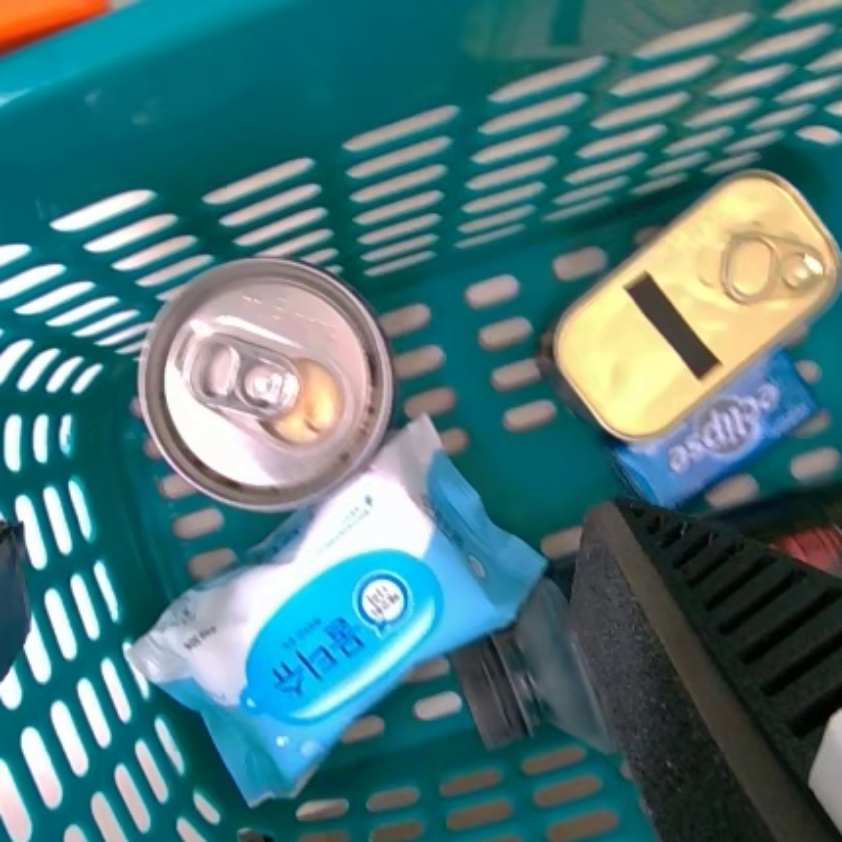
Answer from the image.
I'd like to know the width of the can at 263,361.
about 5.5 centimetres
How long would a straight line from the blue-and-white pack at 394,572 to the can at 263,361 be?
about 12.6 centimetres
